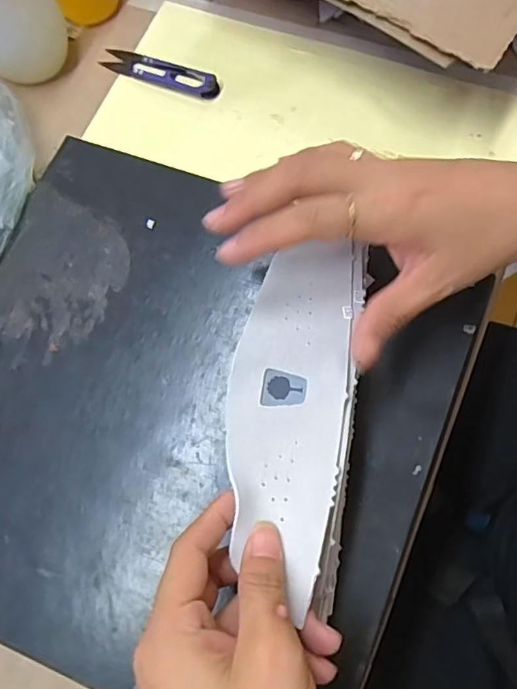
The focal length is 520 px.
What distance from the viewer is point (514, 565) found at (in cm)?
39.9

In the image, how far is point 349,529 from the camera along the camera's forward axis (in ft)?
0.920

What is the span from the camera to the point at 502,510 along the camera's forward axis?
0.445 m

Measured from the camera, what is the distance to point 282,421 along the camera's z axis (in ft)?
0.836

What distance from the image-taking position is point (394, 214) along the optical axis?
0.227 metres

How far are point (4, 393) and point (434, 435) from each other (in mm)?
259

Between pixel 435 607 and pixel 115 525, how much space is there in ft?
0.889

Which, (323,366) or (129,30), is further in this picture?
(129,30)

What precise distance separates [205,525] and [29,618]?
0.139 m

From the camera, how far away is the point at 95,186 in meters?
0.360

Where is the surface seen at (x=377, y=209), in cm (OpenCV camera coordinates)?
(5.3, -6.0, 22.7)

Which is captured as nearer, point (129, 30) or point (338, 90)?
point (338, 90)

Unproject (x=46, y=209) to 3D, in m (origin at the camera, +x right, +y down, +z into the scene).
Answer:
(-0.141, -0.091, 0.360)

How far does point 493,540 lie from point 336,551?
240mm

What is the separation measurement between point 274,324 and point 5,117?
10.49 inches

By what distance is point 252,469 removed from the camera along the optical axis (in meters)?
0.253

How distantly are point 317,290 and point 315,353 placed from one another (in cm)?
3.8

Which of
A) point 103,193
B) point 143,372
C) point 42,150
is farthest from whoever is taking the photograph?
point 42,150

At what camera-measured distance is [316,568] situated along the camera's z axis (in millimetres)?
233

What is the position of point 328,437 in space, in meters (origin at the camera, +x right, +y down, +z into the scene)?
(0.034, 0.045, 0.250)

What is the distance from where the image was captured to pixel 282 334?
0.265 m

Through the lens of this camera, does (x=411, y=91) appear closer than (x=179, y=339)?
No

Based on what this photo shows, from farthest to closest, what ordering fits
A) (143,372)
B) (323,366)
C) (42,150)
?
(42,150) → (143,372) → (323,366)
